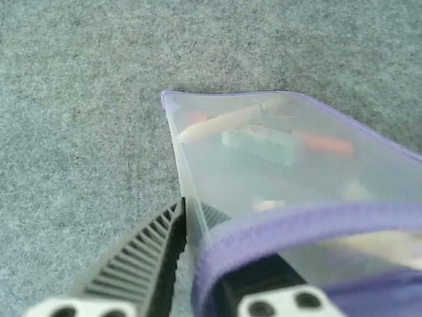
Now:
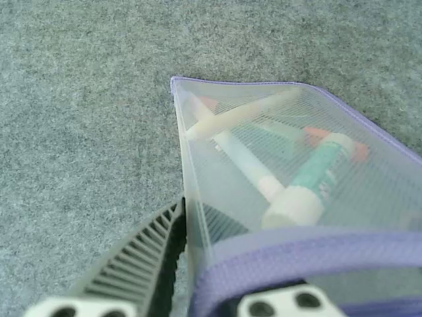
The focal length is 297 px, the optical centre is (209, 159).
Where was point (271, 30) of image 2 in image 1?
[248, 43]
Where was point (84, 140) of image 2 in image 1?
[75, 158]
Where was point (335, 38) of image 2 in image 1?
[308, 47]
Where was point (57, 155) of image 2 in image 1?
[50, 174]
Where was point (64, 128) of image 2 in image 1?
[56, 148]
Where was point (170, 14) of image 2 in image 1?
[151, 34]
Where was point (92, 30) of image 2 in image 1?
[79, 53]
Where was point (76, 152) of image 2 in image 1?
[68, 170]
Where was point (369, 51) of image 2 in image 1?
[341, 57]
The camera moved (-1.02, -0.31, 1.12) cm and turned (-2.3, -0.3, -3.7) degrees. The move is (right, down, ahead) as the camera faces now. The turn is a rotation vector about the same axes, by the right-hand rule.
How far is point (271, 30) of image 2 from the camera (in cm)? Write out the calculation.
Same point in image 1: (248, 43)
Lens distortion: small
Corrected for the turn = (248, 43) rotated by (2.3, 0.3, 3.7) degrees = (258, 32)
Parallax in x = 258 - 271 = -13 px
Pixels from centre = 258 - 209 = 49 px
Depth = (focal length * move right - pixels from centre * move ahead) / parallax = (297 * (-1.02) - 49 * 1.12) / (-13) = (-302.94 - 54.88) / (-13) = -357.82 / (-13) = 27.5 cm
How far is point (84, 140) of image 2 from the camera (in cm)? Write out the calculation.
Same point in image 1: (75, 158)
Lens distortion: small
Corrected for the turn = (75, 158) rotated by (2.3, 0.3, 3.7) degrees = (77, 138)
Parallax in x = 77 - 84 = -7 px, too small to triangulate
Depth ≈ 27.0 cm
